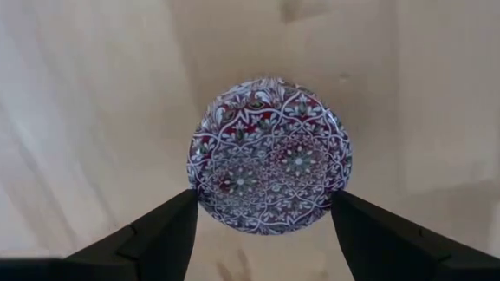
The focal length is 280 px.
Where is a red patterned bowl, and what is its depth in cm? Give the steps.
Location: (269, 156)
Endpoints: (231, 226), (308, 91)
Size in pixels = sqrt((308 - 231)**2 + (226 - 91)**2) = 155 px
True size ~ 5.8 cm
Distance = focal length * true size / size in pixels = 280 * 5.8 / 155 = 10.5 cm
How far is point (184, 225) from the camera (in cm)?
8.7
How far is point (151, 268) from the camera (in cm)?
6.5
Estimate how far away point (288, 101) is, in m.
0.09
